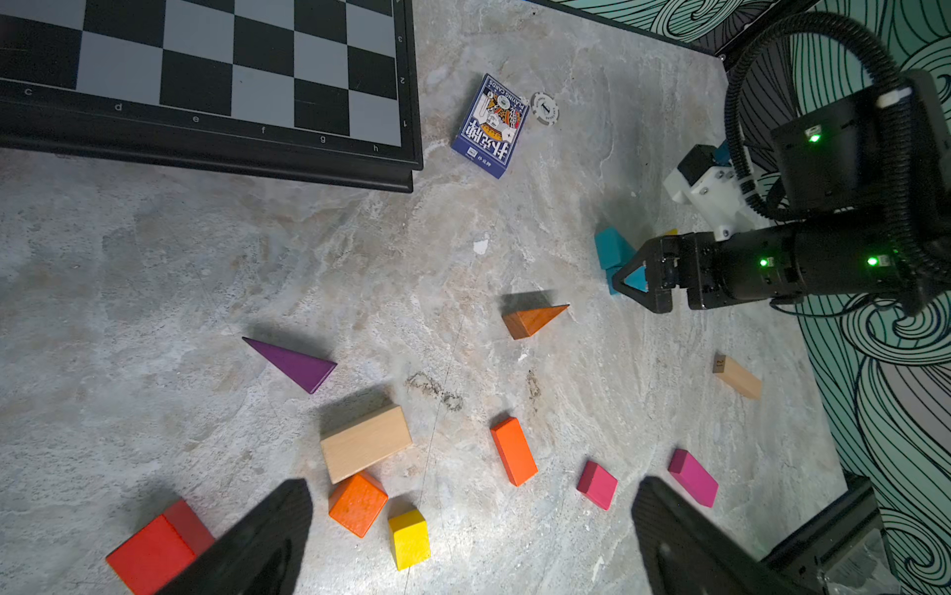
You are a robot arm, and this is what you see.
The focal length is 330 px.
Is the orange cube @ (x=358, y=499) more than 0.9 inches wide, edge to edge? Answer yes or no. yes
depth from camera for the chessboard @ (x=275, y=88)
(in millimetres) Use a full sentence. The camera is separated from the chessboard @ (x=275, y=88) by 246 millimetres.
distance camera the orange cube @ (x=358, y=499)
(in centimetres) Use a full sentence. The orange cube @ (x=358, y=499) lies at roughly 22.9 centimetres from the camera.
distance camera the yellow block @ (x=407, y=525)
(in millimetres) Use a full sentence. The yellow block @ (x=407, y=525) has a depth from the camera of 244 millimetres.
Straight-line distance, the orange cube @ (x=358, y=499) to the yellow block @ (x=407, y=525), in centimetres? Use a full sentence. The segment joining the orange cube @ (x=358, y=499) and the yellow block @ (x=407, y=525) has a length of 4.4 centimetres.
